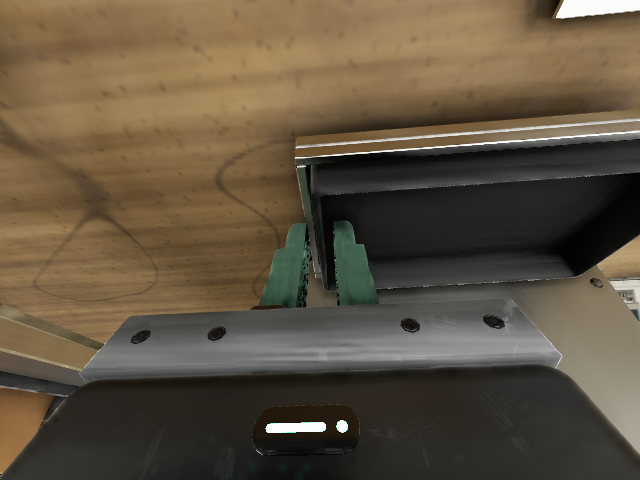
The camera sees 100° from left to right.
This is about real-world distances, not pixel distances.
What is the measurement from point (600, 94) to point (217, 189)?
23.5cm

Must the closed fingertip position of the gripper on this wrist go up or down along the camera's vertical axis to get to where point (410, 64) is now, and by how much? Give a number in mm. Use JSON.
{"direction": "up", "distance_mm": 84}

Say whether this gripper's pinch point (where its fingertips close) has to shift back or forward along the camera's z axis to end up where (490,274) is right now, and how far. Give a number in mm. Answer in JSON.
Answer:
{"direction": "forward", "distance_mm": 29}

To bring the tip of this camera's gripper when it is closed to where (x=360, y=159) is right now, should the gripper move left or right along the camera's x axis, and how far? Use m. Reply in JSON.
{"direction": "right", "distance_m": 0.018}

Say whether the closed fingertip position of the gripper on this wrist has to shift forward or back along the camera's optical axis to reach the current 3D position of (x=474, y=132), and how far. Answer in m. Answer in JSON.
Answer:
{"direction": "back", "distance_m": 0.039}

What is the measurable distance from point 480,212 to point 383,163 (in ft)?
0.260

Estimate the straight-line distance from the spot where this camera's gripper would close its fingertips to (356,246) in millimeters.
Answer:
39

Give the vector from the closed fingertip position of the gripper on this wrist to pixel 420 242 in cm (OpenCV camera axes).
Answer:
(6.9, 0.4, 2.2)

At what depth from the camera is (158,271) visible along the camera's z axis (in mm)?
283

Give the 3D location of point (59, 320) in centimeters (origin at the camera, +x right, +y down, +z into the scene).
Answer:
(-37.2, 11.5, 38.4)

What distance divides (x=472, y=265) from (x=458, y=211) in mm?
59

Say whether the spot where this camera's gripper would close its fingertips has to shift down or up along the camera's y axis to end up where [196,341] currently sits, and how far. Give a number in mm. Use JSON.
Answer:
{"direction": "down", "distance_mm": 28}

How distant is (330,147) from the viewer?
0.125 metres

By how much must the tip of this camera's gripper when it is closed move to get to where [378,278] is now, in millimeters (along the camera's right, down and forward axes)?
(42, 30, 34)

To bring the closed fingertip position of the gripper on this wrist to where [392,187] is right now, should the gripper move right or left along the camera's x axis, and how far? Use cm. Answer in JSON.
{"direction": "right", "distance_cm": 3.0}

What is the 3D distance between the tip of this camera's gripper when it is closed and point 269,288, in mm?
65

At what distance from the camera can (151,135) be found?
0.520 feet

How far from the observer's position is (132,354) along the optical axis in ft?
0.221

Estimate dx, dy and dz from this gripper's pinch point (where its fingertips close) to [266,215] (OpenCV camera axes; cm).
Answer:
(-4.4, -1.8, 5.4)

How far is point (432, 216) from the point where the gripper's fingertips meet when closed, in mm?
69
